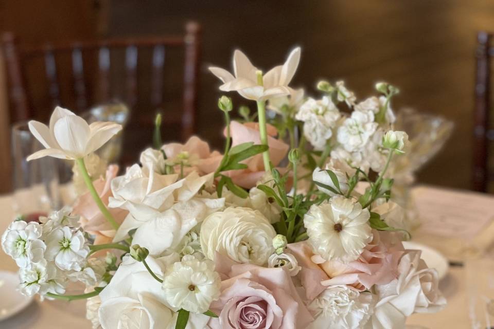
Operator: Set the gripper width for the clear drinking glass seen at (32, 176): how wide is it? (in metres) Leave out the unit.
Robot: 0.062
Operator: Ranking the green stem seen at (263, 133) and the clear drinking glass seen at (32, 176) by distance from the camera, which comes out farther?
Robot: clear drinking glass
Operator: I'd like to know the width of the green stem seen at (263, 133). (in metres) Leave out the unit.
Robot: 0.007
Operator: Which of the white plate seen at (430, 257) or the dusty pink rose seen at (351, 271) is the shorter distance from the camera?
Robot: dusty pink rose
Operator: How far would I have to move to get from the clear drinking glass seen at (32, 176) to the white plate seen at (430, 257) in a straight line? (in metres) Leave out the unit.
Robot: 0.561
